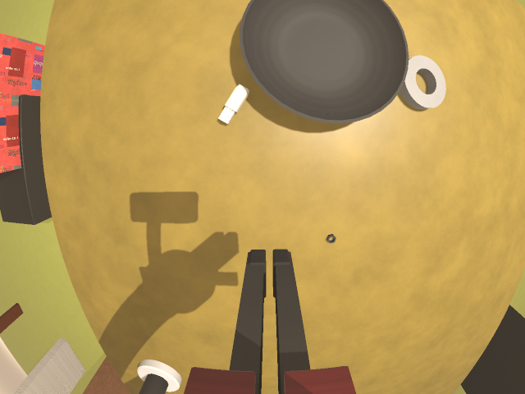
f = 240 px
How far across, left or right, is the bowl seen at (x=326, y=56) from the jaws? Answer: right by 62 mm
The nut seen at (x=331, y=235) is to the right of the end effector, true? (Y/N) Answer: Y
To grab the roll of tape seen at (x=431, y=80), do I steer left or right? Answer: right
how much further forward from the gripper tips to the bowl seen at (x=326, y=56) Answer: 128 mm
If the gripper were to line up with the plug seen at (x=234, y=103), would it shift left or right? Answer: left
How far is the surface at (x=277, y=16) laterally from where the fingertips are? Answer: right by 9 mm
